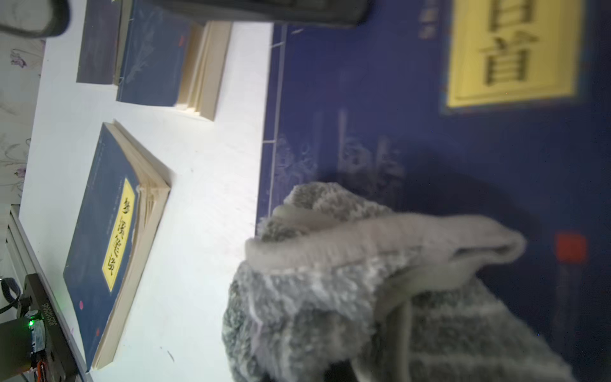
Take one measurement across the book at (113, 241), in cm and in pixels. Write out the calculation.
Physical size ~ 19.9 cm
Edge pixels: (84, 351), (138, 148)
Size in pixels = sqrt((138 - 84)**2 + (351 - 148)**2) = 210 px
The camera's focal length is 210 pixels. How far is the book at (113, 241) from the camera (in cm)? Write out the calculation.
Distance from the camera = focal length * physical size / size in pixels = 210 * 19.9 / 210 = 19.9 cm
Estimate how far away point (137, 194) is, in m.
0.17
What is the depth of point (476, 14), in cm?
7.8
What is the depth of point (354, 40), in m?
0.10
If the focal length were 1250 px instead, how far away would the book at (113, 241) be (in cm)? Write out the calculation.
Distance from the camera = focal length * physical size / size in pixels = 1250 * 19.9 / 210 = 118.5 cm
